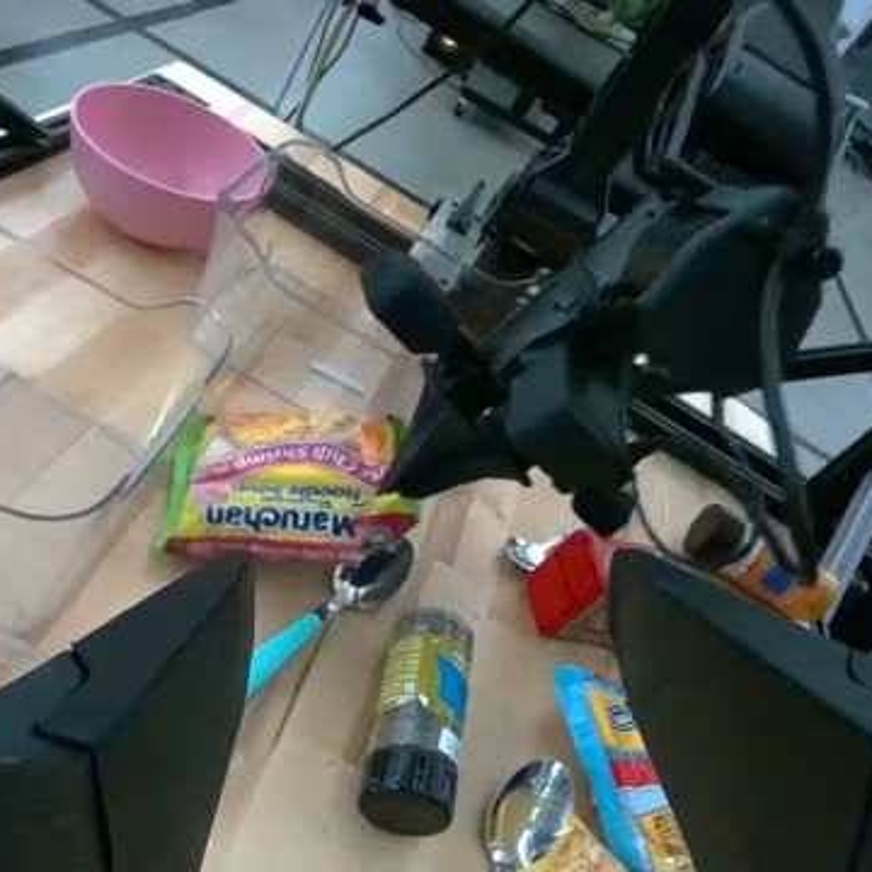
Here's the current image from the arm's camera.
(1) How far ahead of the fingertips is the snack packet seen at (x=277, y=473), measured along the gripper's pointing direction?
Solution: 30.4 centimeters along the approach axis.
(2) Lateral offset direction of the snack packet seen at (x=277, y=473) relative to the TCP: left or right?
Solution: Left, judging by the image.
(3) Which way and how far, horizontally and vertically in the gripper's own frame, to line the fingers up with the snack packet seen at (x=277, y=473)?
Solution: Go 6.1 centimeters left and 10.8 centimeters down.
